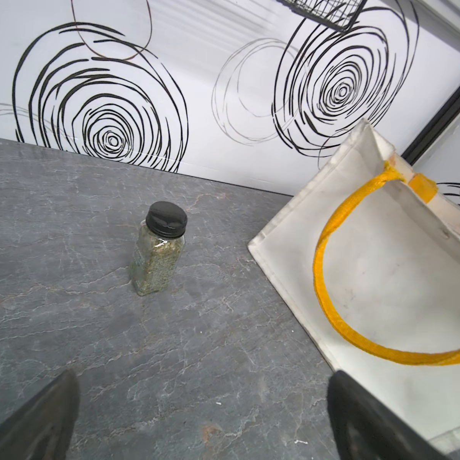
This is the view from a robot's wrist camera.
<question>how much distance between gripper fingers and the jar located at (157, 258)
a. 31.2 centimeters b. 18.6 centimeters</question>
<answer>b</answer>
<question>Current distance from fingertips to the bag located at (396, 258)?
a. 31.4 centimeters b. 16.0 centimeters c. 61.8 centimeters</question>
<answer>a</answer>
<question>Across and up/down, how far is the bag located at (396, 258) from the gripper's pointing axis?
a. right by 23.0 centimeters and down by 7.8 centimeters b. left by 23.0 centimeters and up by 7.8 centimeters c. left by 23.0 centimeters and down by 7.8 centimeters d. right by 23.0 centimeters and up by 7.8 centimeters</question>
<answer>a</answer>
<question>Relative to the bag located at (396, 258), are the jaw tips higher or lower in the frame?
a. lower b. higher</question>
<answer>a</answer>
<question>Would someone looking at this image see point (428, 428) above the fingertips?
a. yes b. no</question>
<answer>b</answer>
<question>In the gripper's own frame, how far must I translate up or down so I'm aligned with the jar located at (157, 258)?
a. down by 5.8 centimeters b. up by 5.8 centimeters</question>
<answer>a</answer>
